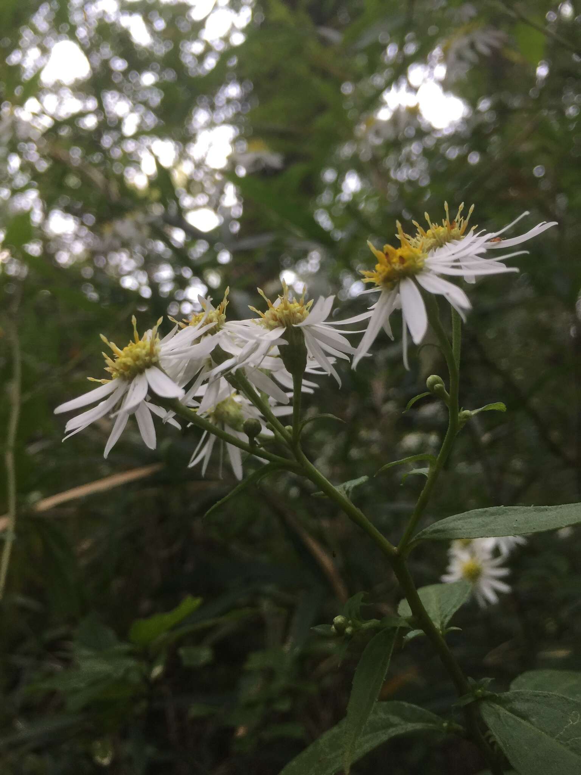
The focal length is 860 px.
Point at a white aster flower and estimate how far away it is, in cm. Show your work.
Position in the image: (429, 271)
Endpoints: (353, 358), (527, 212)
Apparent span = sqrt((527 - 353)^2 + (358 - 212)^2) = 227 px
Physical span ≈ 2.4 cm
Distance from the camera = focal length * physical span / apparent span = 860 * 2.4 / 227 = 9.1 cm
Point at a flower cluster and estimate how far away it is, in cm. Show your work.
Position in the image: (283, 340)
Endpoints: (67, 433), (551, 224)
Apparent span = sqrt((551 - 67)^2 + (433 - 224)^2) = 527 px
Physical span ≈ 5.8 cm
Distance from the camera = focal length * physical span / apparent span = 860 * 5.8 / 527 = 9.5 cm
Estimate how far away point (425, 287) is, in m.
0.09
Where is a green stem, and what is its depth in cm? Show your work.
Position in the image: (451, 412)
Endpoints: (404, 552), (453, 310)
Apparent span = sqrt((453 - 404)^2 + (552 - 310)^2) = 247 px
Physical span ≈ 2.4 cm
Distance from the camera = focal length * physical span / apparent span = 860 * 2.4 / 247 = 8.4 cm
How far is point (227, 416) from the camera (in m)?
0.10
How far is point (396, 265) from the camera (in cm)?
9.1
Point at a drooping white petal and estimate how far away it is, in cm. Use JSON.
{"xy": [375, 324], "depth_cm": 8.9}
